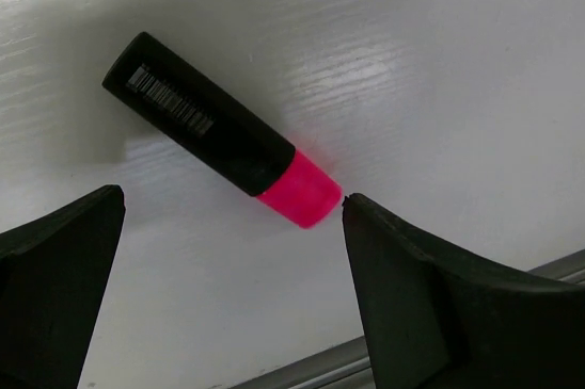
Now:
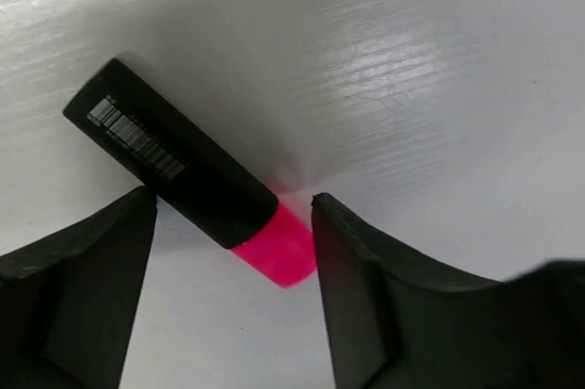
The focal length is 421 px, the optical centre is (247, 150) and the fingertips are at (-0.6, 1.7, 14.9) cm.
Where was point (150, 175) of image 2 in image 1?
[182, 133]
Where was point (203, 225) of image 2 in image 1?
[229, 175]
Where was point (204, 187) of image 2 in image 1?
[230, 140]
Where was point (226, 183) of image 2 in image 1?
[250, 136]
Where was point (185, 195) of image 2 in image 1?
[213, 149]
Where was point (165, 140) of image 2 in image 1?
[195, 100]
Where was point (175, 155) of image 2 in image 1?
[204, 112]
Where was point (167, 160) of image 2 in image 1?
[197, 117]
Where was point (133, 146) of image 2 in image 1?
[168, 107]
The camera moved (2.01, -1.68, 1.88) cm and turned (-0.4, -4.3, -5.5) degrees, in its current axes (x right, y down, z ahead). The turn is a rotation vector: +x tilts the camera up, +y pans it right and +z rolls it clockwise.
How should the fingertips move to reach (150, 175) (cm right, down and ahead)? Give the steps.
Same point in image 1: (182, 133)
Lens distortion: small
Corrected for the turn = (182, 133) rotated by (0.4, 4.3, 5.5) degrees = (216, 126)
Disparity in x = 216 - 150 = 66 px
Pixels from centre = 216 - 247 = -31 px
Depth = (focal length * move right - pixels from centre * move ahead) / disparity = (421 * 2.01 - (-31) * 1.88) / 66 = (846.21 - (-58.28)) / 66 = 904.49 / 66 = 13.7 cm
Right of the camera = (x - centre x) * depth / focal length = (150 - 247) * 13.7 / 421 = -3.2 cm
Down from the camera = (y - centre y) * depth / focal length = (175 - 150) * 13.7 / 421 = 0.8 cm
Offset = (right, down, depth) - fingertips = (-3.2, 0.8, 13.7) - (-0.6, 1.7, 14.9) = (-2.6, -0.9, -1.2) cm
Between the fingers? maybe
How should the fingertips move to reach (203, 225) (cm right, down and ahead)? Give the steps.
Same point in image 1: (229, 175)
Lens distortion: small
Corrected for the turn = (229, 175) rotated by (0.4, 4.3, 5.5) degrees = (258, 172)
Disparity in x = 258 - 203 = 55 px
Pixels from centre = 258 - 247 = 11 px
Depth = (focal length * move right - pixels from centre * move ahead) / disparity = (421 * 2.01 - 11 * 1.88) / 55 = (846.21 - 20.68) / 55 = 825.53 / 55 = 15.0 cm
Right of the camera = (x - centre x) * depth / focal length = (203 - 247) * 15.0 / 421 = -1.6 cm
Down from the camera = (y - centre y) * depth / focal length = (225 - 150) * 15.0 / 421 = 2.7 cm
Offset = (right, down, depth) - fingertips = (-1.6, 2.7, 15.0) - (-0.6, 1.7, 14.9) = (-1.0, 1.0, 0.1) cm
Between the fingers? yes
